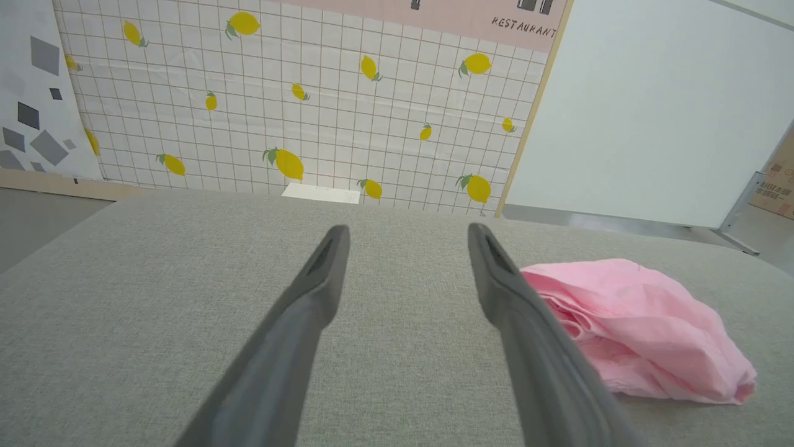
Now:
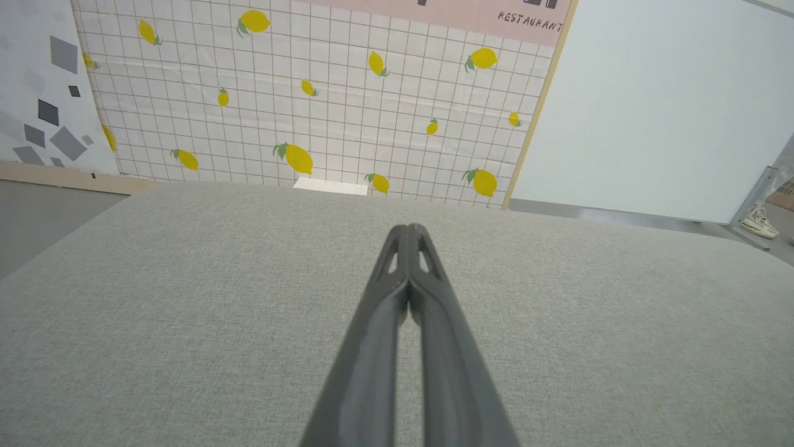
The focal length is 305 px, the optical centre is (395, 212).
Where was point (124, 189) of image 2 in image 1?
[108, 195]
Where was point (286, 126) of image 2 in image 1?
[277, 131]
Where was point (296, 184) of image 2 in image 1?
[286, 190]
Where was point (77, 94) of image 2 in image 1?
[58, 97]
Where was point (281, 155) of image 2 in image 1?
[271, 160]
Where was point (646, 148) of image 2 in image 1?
[637, 153]
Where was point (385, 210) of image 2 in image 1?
[378, 220]
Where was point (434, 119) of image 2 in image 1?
[428, 124]
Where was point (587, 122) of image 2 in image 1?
[579, 128]
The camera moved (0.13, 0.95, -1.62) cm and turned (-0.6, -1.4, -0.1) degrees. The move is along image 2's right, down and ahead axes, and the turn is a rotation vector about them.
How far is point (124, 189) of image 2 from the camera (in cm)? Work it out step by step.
In image 1: (108, 195)
Lens distortion: too large to triangulate
Depth by eye: about 98.3 cm
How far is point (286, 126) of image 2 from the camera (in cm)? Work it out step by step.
In image 1: (277, 131)
Lens distortion: small
With the camera's turn undone = (277, 131) rotated by (0.6, 1.4, 0.1) degrees = (285, 128)
Parallax in y = 128 - 126 = 2 px, too small to triangulate
Depth by eye: about 88.6 cm
